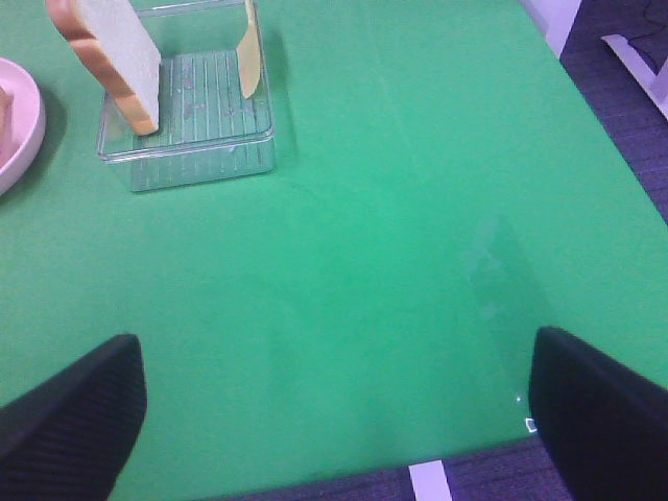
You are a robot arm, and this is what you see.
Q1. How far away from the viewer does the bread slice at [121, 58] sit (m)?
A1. The bread slice at [121, 58] sits about 0.415 metres away.

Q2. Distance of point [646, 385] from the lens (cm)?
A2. Close to 9.2 centimetres.

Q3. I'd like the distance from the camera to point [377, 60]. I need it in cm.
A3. 51.0 centimetres or so.

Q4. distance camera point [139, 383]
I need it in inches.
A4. Approximately 4.6 inches.

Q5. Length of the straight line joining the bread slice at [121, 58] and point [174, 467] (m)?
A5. About 0.303 metres.

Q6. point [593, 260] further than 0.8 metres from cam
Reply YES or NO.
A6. NO.

